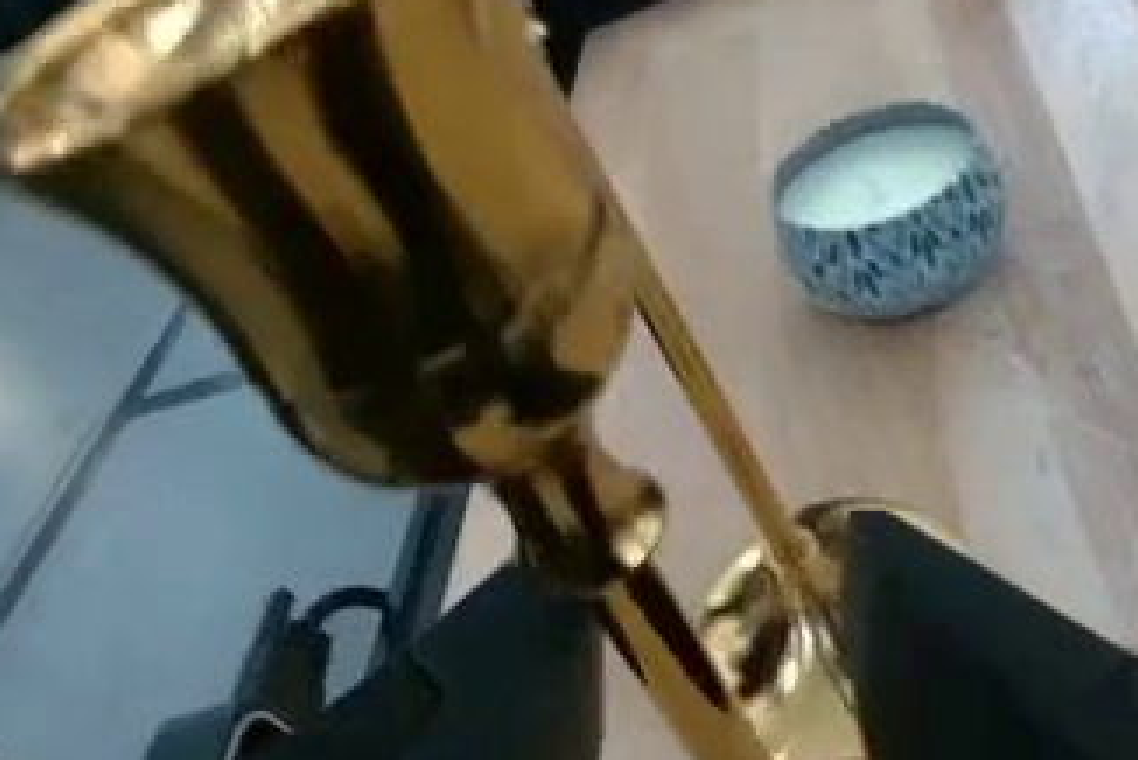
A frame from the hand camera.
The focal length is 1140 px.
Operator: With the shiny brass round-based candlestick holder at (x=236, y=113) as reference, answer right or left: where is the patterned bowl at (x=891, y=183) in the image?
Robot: right
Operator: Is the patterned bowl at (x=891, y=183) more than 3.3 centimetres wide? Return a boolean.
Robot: true
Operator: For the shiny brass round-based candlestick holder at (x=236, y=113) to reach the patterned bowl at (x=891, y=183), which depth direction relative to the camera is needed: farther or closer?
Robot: farther
